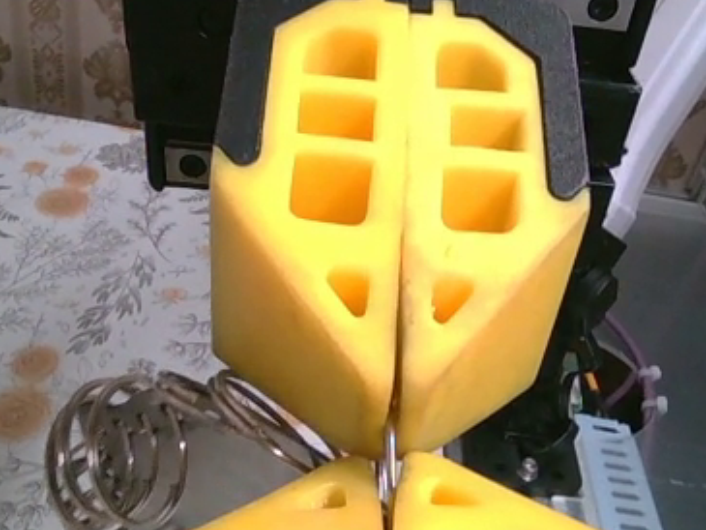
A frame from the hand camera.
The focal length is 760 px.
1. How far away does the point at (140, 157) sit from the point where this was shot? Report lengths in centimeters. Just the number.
68.2
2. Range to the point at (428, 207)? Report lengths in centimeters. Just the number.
9.5
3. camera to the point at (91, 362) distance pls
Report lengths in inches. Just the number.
19.2
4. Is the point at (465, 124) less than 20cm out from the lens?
yes
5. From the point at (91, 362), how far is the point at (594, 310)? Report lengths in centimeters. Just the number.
31.3
